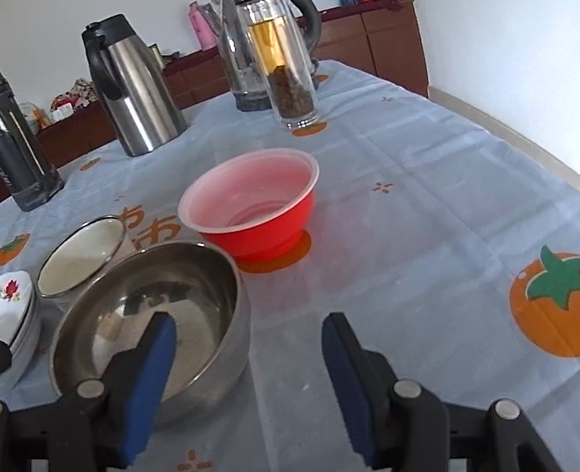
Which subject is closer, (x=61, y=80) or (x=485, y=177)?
(x=485, y=177)

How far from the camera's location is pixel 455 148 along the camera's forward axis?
336mm

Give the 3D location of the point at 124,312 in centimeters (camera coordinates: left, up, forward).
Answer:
(11.1, -5.2, 21.8)

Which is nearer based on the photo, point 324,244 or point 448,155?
point 324,244

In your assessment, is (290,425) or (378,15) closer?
(290,425)

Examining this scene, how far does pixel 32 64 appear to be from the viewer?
1.998 meters

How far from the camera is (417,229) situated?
26.4 cm

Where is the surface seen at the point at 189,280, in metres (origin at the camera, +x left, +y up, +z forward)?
(0.062, -0.028, 0.213)

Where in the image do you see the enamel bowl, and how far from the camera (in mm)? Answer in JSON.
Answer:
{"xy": [84, 261], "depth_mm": 321}

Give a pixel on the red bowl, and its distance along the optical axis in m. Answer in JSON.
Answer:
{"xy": [250, 200], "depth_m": 0.323}

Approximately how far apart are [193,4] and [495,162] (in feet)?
7.887

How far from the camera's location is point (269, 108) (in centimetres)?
57.7

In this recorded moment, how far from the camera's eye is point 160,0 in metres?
2.005

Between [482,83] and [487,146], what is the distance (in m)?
1.872

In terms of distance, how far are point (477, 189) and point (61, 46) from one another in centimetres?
289.6

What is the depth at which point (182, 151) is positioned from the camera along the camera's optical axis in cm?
53.2

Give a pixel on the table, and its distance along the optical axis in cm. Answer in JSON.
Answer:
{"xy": [459, 252], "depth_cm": 23.3}

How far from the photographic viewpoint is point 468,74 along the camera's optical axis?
1825 millimetres

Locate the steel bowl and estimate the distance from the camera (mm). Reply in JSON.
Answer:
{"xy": [202, 308], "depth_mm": 203}

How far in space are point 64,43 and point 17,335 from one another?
2.755 m

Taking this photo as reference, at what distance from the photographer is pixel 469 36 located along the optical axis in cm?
163.1
